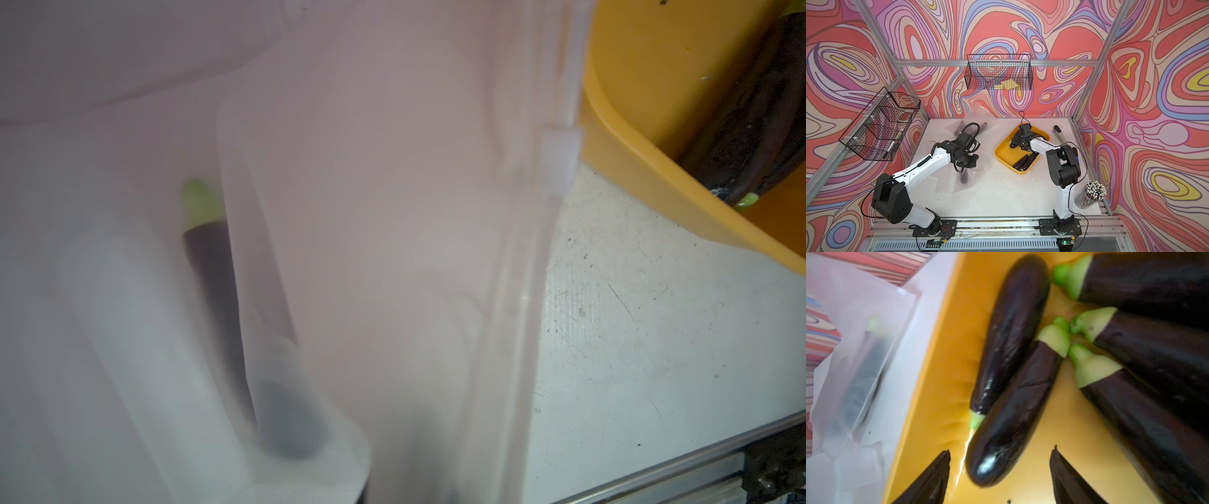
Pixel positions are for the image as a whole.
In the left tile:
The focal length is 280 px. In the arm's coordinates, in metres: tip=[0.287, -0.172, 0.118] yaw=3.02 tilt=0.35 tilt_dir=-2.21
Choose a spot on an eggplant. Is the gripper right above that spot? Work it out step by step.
Eggplant: pixel (209, 270)
Where the gripper would land: (378, 299)
Error right in the image ≈ -0.102 m
Error up in the image ≈ 0.025 m
Image right, in the arm's axes = (cos(yaw), sin(yaw)) = (cos(3.02), sin(3.02)) = (-0.993, 0.121)
Image up, in the arm's axes = (-sin(yaw), cos(yaw)) = (-0.121, -0.993)
Move = error right × image right + error up × image up = -0.102 × (-0.993, 0.121) + 0.025 × (-0.121, -0.993) = (0.098, -0.037) m
Target = tip + move = (0.287, -0.172) + (0.098, -0.037) = (0.385, -0.209) m
Length of the move = √(0.098² + (-0.037)²) = 0.105 m
Lined up (within 0.02 m)? 0.105 ≥ 0.02, so no
